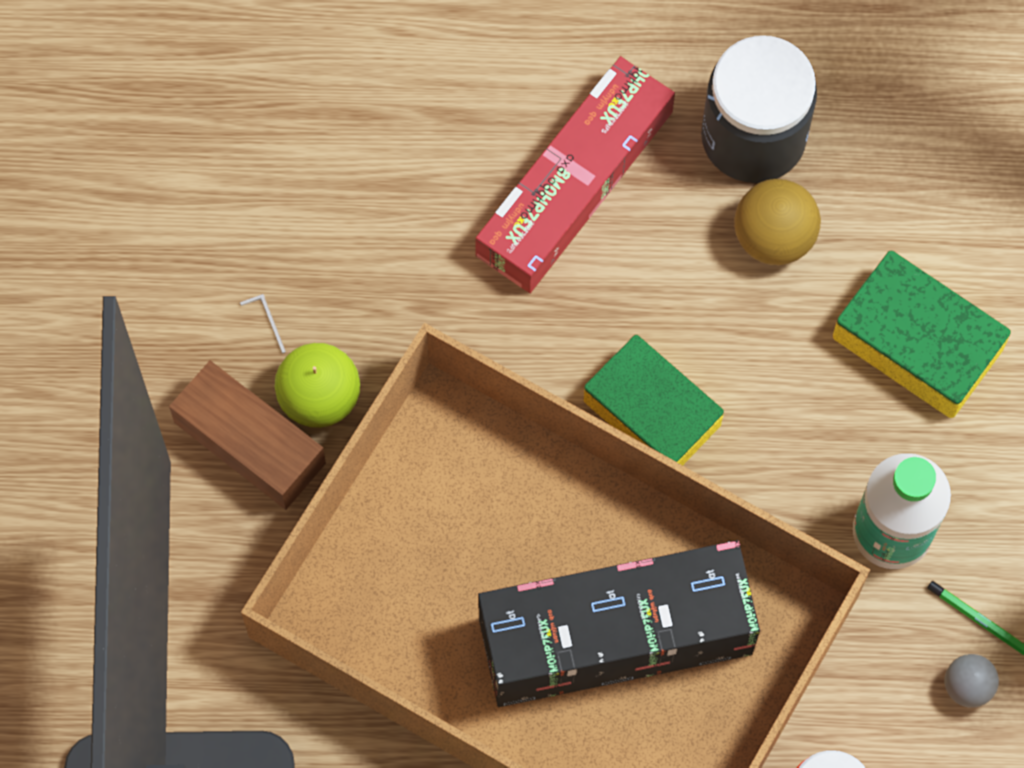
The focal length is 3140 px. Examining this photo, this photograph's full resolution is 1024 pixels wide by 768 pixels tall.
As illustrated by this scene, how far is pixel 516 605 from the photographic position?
2.283 meters

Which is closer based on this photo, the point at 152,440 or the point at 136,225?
the point at 152,440

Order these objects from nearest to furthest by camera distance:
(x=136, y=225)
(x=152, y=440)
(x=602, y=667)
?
(x=152, y=440) → (x=602, y=667) → (x=136, y=225)

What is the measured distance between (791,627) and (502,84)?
0.496 metres

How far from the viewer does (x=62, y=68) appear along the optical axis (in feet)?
8.217

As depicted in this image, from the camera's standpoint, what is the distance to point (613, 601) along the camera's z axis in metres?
2.284

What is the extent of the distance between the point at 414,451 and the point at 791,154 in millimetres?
373

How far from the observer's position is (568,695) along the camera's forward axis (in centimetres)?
233.8

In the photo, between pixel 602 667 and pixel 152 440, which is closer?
pixel 152 440

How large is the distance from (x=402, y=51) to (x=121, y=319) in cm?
62.0

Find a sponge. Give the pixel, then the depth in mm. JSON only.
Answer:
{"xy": [921, 333], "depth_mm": 2392}

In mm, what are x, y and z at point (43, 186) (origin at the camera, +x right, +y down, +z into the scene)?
(-369, -156, 2472)

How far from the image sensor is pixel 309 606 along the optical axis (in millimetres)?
2360

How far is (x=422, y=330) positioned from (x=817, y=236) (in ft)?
1.044

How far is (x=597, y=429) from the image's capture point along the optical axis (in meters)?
2.337

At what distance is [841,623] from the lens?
2.318 m

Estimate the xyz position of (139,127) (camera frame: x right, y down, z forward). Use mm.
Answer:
(-295, -203, 2488)

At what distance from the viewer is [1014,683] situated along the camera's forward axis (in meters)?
2.345
